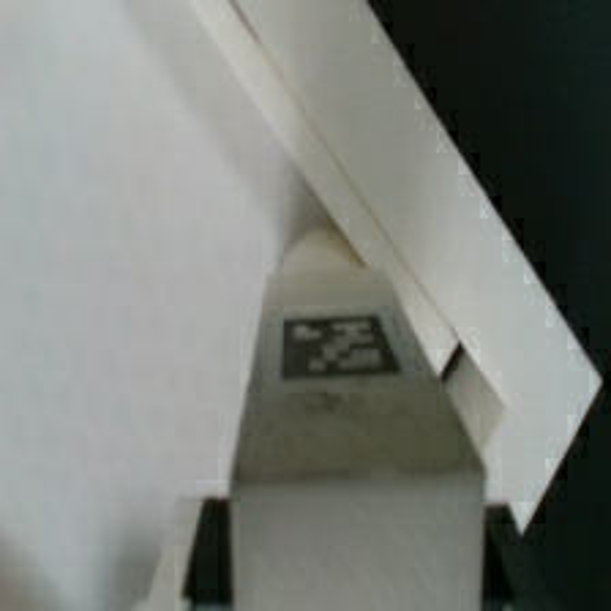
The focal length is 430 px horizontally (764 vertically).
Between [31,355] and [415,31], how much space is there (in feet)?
0.447

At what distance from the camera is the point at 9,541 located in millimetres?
152

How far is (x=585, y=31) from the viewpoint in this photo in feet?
0.436

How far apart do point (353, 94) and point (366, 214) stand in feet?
0.057

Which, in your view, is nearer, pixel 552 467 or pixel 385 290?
pixel 385 290

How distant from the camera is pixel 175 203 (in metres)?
0.135

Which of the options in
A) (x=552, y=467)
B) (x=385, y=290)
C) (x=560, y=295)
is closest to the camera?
(x=385, y=290)

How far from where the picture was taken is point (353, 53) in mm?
106

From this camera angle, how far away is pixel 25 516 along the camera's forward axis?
0.496 ft

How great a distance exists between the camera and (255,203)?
0.136 m

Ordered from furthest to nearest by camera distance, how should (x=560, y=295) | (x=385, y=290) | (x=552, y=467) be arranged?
(x=560, y=295), (x=552, y=467), (x=385, y=290)

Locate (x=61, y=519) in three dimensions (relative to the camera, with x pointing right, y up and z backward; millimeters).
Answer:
(-87, -43, -151)

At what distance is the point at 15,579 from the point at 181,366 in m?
0.078

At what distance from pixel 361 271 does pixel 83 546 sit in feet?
0.377

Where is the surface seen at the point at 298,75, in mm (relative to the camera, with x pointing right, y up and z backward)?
(-3, 31, -106)

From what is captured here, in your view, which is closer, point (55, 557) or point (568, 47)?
point (568, 47)

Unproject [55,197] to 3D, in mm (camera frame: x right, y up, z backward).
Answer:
(-79, 18, -134)

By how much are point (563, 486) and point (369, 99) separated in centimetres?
11.2

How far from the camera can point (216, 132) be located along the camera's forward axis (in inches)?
5.21

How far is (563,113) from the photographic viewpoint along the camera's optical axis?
0.448 feet

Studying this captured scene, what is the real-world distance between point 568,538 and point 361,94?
12.6 centimetres

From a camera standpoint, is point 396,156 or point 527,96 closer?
point 396,156

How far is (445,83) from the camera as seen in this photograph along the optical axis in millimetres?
134
